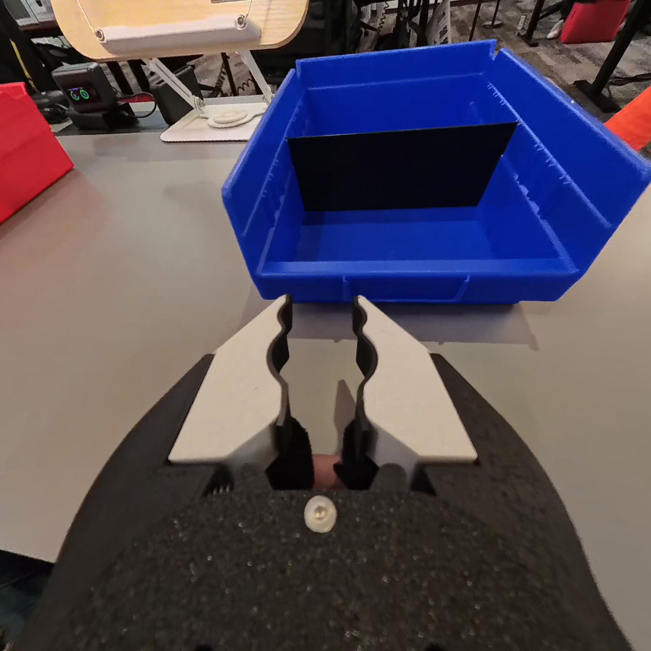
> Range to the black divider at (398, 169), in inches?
10.2
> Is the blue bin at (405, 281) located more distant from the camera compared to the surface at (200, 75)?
No
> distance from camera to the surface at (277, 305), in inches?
4.7
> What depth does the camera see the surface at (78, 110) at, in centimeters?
52.5
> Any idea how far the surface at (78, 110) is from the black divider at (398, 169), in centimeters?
66.1
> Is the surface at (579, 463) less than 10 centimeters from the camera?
No
